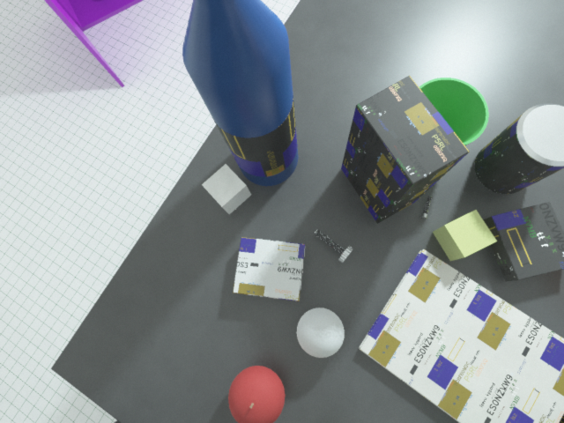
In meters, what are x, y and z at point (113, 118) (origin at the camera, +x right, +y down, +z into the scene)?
(-0.667, -0.367, 1.373)

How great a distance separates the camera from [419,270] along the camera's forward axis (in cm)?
44.1

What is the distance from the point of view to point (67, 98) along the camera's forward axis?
1.413 meters

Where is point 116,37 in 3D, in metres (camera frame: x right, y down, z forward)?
(-0.698, -0.735, 1.468)

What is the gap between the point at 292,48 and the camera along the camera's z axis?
0.551 m

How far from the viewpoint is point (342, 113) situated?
20.34 inches

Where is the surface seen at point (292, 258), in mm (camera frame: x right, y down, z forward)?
(13, 60, 441)

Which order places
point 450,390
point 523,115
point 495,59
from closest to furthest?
point 523,115 → point 450,390 → point 495,59

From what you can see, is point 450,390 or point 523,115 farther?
point 450,390

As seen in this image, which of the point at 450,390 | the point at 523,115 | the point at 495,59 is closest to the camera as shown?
the point at 523,115

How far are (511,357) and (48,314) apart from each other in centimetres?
135.4

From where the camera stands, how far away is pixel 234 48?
247 mm

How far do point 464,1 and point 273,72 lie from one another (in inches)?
18.08

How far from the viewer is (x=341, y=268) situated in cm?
46.2

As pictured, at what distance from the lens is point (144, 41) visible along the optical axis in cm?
145.1

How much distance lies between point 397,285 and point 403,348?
7.6 cm

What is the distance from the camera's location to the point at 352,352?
43.6 cm

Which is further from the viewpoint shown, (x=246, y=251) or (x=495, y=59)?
(x=495, y=59)

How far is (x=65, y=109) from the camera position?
140.1cm

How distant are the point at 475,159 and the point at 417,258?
165 millimetres

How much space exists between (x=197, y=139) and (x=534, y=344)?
3.878ft

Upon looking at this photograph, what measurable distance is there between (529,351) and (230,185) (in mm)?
413
